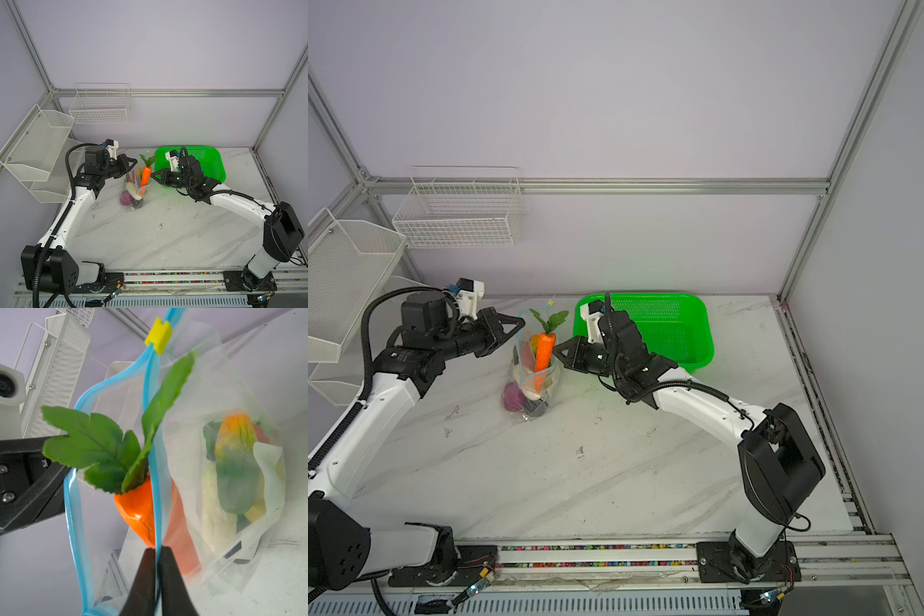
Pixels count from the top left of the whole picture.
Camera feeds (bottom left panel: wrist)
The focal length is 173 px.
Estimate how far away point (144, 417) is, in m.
0.08
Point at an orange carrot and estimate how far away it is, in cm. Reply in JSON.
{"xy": [137, 510], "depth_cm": 9.2}
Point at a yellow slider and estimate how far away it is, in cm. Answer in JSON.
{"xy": [159, 335], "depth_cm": 9.0}
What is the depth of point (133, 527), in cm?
9.7
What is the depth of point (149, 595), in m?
0.06
